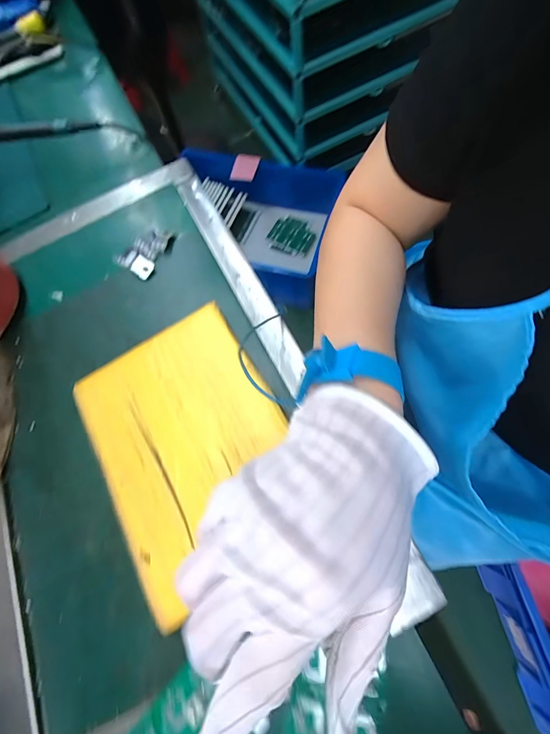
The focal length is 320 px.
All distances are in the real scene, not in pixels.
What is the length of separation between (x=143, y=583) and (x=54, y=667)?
0.086 meters

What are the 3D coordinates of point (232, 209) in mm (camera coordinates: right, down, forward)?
(-161, -596, 1205)

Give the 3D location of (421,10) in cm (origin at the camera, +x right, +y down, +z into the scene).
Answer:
(38.4, -93.2, 82.6)

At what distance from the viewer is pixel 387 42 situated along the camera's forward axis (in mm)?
865

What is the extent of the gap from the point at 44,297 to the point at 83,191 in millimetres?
222

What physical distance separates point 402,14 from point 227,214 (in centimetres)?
71.9

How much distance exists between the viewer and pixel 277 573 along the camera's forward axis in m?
0.135

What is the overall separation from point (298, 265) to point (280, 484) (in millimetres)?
1080

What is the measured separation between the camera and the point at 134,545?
0.231 m

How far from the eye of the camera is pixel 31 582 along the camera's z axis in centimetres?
24.3

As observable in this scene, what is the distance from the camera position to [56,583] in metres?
0.241

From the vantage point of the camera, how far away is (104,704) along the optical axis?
8.37 inches

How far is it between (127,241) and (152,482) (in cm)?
24.2

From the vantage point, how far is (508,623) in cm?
75.8

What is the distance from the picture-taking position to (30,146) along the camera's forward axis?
0.357 metres

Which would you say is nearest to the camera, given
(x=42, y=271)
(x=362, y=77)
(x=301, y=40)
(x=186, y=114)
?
(x=42, y=271)

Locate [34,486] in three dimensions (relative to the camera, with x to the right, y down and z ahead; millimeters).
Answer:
(-198, 98, 265)

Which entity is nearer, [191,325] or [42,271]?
[191,325]

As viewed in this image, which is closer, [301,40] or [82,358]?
[82,358]

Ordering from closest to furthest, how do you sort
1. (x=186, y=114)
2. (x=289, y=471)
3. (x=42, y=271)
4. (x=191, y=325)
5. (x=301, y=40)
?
(x=289, y=471)
(x=191, y=325)
(x=42, y=271)
(x=301, y=40)
(x=186, y=114)

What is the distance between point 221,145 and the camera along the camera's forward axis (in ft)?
4.881

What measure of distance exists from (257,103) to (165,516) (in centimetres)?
145.3
